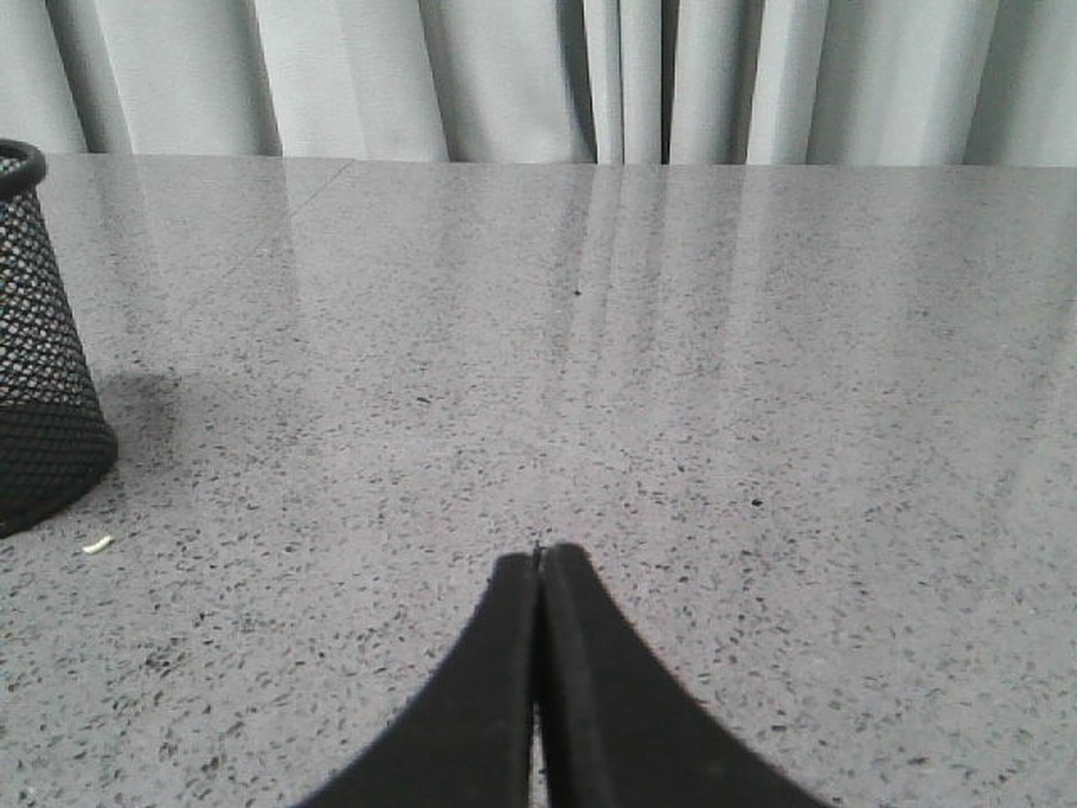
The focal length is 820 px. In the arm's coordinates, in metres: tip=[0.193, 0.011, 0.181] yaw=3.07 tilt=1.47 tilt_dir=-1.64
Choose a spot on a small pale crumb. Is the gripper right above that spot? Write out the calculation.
Small pale crumb: at (100, 546)
Where the gripper would land: below the image
Error right in the image ≈ -0.128 m
Error up in the image ≈ 0.102 m
Image right, in the arm's axes = (cos(yaw), sin(yaw)) = (cos(3.07), sin(3.07)) = (-0.997, 0.072)
Image up, in the arm's axes = (-sin(yaw), cos(yaw)) = (-0.072, -0.997)
Move = error right × image right + error up × image up = -0.128 × (-0.997, 0.072) + 0.102 × (-0.072, -0.997) = (0.120, -0.111) m
New position = tip + move = (0.193, 0.011) + (0.120, -0.111) = (0.313, -0.100) m
Distance to move = √(0.120² + (-0.111)²) = 0.163 m
Lined up (within 0.02 m)? 0.163 ≥ 0.02, so no
